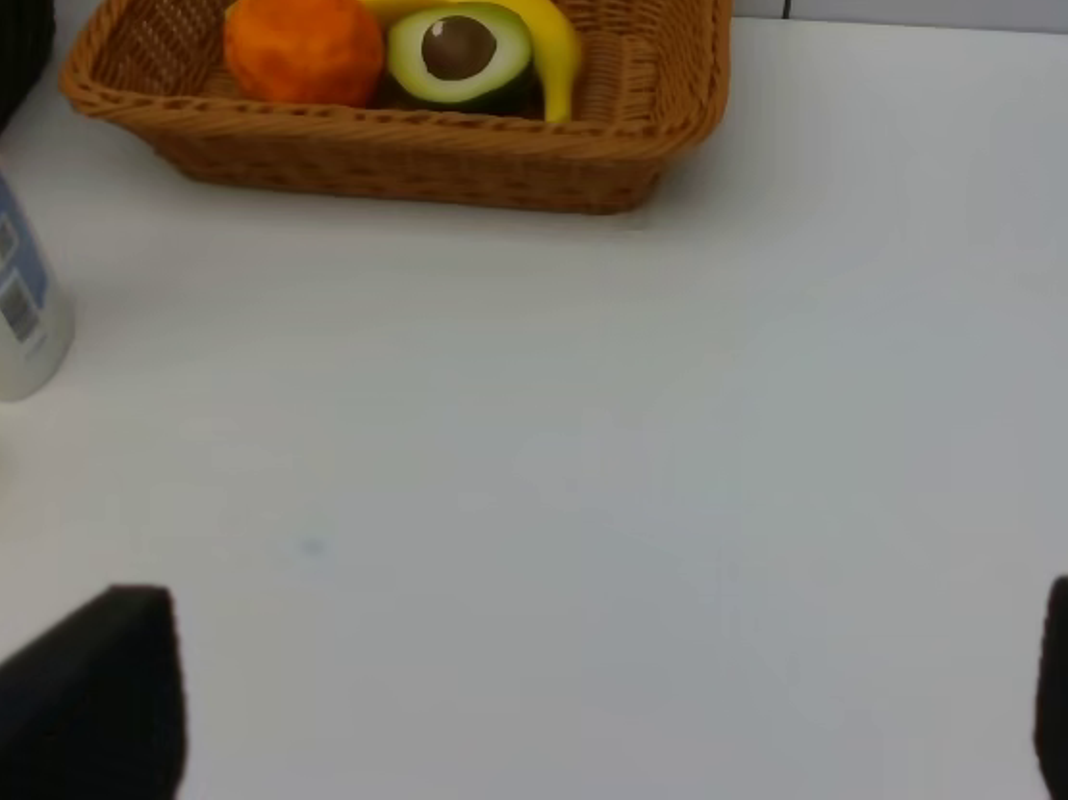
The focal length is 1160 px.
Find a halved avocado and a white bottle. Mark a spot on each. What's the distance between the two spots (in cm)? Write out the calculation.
Halved avocado: pixel (462, 54), depth ~ 55.6 cm
White bottle: pixel (18, 314), depth ~ 46.2 cm
Offset across the image ~ 20.9 cm
Depth offset = 55.6 - 46.2 = 9.4 cm
Distance = sqrt(offset across the image**2 + depth offset**2) = sqrt(20.9**2 + 9.4**2) = 22.9 cm
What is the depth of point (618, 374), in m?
0.494
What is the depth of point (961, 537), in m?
0.439
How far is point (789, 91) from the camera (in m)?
0.634
